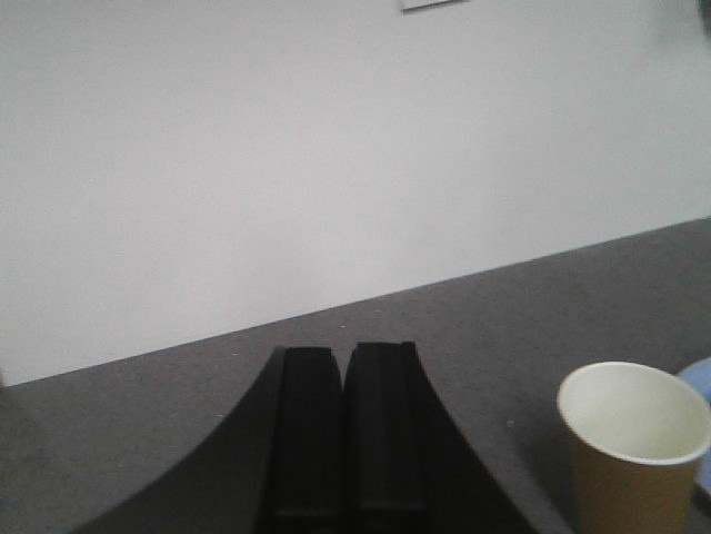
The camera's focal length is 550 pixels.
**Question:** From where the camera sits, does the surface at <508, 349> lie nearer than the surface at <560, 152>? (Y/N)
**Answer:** Y

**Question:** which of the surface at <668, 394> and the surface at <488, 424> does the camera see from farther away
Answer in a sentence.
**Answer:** It's the surface at <488, 424>.

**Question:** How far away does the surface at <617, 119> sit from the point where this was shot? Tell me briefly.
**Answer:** 0.724 m, roughly.

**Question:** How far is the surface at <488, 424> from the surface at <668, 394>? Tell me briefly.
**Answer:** Straight line: 0.182 m.

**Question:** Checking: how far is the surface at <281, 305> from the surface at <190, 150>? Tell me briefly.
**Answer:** Roughly 0.239 m in a straight line.

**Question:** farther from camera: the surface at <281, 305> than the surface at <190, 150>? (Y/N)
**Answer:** Y

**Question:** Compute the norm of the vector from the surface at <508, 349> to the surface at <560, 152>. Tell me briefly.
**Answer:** Roughly 0.286 m.

